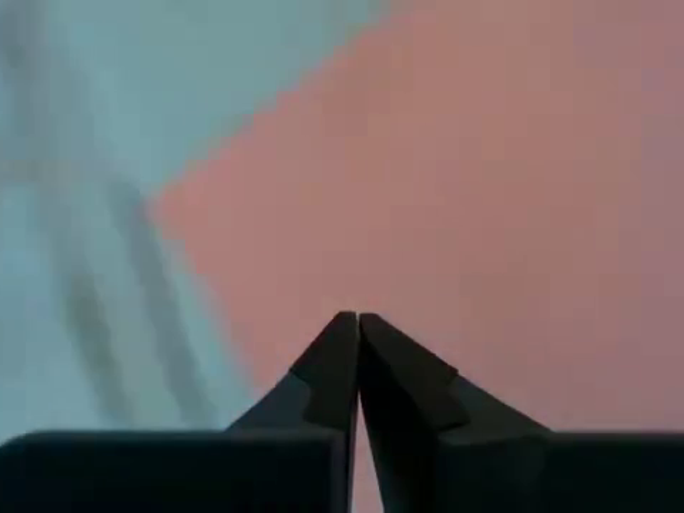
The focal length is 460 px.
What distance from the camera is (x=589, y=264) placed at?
13.4 centimetres

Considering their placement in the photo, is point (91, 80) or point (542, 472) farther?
point (91, 80)

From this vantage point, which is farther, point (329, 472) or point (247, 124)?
point (247, 124)

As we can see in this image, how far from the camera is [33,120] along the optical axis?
0.17 metres

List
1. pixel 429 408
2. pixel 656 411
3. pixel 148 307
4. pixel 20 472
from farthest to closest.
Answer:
pixel 148 307 → pixel 656 411 → pixel 429 408 → pixel 20 472

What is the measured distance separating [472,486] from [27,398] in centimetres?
18.6

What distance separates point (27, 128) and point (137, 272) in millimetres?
76

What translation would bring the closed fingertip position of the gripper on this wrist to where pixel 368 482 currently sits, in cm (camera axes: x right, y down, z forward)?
(0.3, 5.2, 3.4)

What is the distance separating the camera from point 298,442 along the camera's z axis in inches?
1.30

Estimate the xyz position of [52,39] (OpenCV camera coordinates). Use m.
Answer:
(-0.113, -0.085, 0.173)

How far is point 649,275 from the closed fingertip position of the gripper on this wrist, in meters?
0.08

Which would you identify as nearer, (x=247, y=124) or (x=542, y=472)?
(x=542, y=472)

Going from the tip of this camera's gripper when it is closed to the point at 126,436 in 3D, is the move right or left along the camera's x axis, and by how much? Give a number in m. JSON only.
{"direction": "left", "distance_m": 0.021}

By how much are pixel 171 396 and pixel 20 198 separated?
0.10m

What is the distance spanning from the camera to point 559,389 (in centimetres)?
13.4

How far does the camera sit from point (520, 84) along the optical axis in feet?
0.46

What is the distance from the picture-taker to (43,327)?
17.2cm

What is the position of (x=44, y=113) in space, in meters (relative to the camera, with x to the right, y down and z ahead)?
(-0.116, -0.056, 0.174)

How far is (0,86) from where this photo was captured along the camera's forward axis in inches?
7.05

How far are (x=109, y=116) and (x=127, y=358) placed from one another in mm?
90

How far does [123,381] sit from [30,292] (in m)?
0.05

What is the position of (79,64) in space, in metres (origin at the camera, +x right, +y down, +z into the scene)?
(-0.101, -0.073, 0.170)

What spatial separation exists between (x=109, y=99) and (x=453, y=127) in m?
0.12

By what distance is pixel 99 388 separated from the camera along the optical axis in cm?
16.7

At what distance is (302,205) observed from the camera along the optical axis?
0.501 feet

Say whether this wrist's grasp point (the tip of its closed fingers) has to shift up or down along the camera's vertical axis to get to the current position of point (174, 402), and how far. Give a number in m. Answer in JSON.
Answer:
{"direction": "down", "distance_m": 0.033}

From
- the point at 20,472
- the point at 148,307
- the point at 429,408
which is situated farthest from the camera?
the point at 148,307
